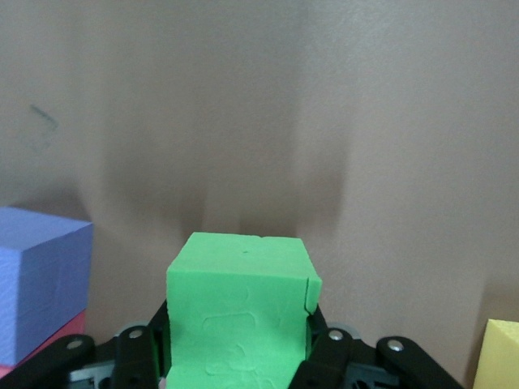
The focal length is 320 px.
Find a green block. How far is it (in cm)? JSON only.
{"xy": [244, 292], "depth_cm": 12.1}
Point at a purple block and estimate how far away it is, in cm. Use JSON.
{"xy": [45, 249], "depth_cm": 16.0}
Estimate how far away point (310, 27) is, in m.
0.177
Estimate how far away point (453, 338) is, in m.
0.200
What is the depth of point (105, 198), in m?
0.198
